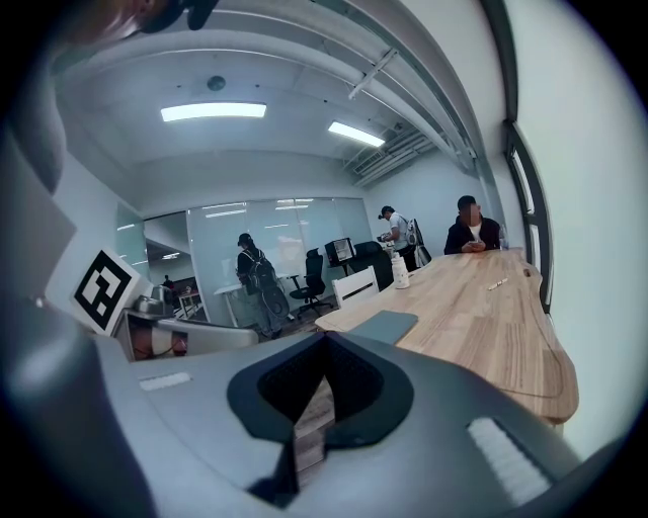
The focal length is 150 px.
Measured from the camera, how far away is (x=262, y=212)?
288.9 cm

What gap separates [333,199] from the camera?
12.589 ft

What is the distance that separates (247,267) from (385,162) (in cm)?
362.8

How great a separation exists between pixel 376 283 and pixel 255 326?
2.299 m

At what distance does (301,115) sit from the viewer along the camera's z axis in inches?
79.25

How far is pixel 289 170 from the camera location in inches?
124.61

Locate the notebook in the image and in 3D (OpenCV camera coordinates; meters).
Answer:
(385, 327), at (0.182, 0.220, 0.431)

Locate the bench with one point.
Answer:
(487, 333)

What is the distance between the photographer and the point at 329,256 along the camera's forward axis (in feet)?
10.793

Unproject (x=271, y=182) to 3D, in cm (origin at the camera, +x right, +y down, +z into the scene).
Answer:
(-116.8, -158.3, 296.2)

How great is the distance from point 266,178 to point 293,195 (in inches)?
26.73

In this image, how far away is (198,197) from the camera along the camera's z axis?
2224 millimetres

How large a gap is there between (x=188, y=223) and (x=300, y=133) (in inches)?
105.57

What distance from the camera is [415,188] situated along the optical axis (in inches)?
121.28

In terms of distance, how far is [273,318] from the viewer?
75.56 inches

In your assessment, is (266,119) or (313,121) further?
(313,121)

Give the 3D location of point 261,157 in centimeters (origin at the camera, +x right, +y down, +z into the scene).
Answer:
(-141.7, -217.5, 283.7)

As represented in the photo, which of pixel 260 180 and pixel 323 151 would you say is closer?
pixel 260 180

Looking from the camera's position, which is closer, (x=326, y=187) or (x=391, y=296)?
(x=391, y=296)
